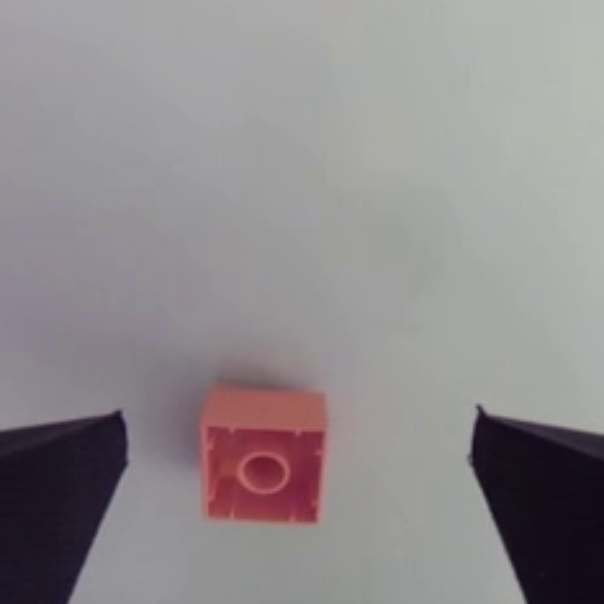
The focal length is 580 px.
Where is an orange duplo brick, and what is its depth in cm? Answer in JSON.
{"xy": [260, 422], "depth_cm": 14.1}
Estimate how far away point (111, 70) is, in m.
0.138
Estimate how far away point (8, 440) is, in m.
0.073
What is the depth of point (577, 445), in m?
0.073
